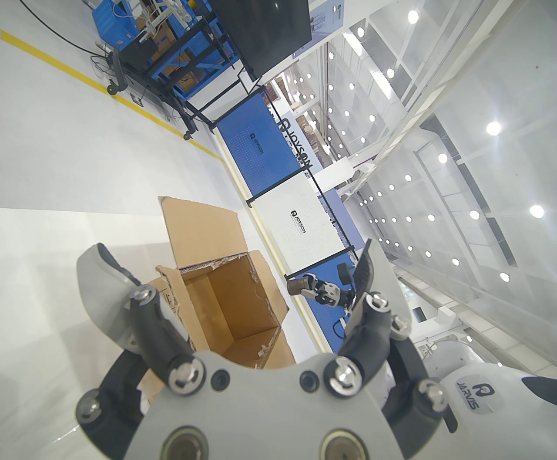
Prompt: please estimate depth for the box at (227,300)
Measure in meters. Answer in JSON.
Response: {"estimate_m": 0.627}

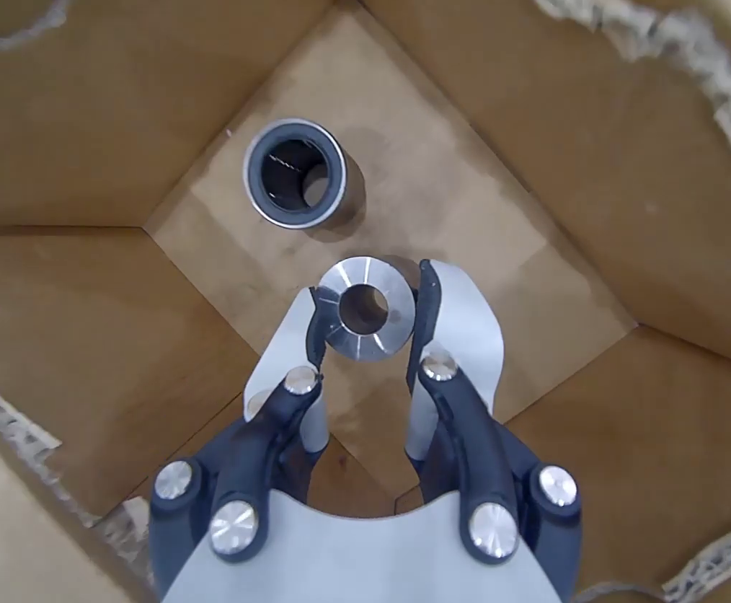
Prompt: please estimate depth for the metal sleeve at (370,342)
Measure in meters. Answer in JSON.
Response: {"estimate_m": 0.125}

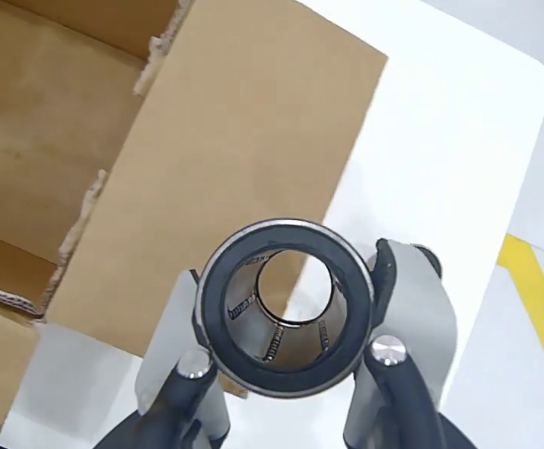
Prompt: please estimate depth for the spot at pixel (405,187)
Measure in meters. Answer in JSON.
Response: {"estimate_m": 0.378}

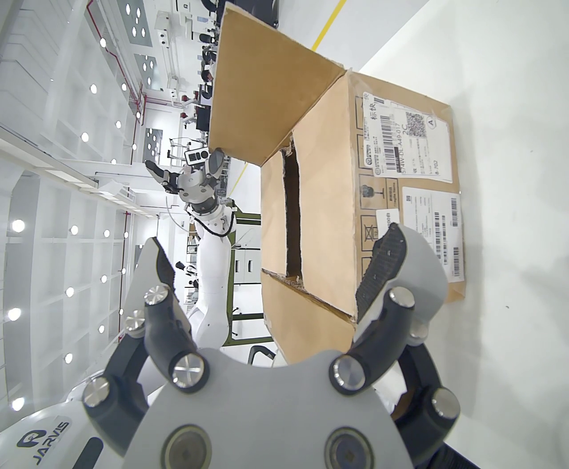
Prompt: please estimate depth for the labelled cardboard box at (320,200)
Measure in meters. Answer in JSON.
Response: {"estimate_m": 0.236}

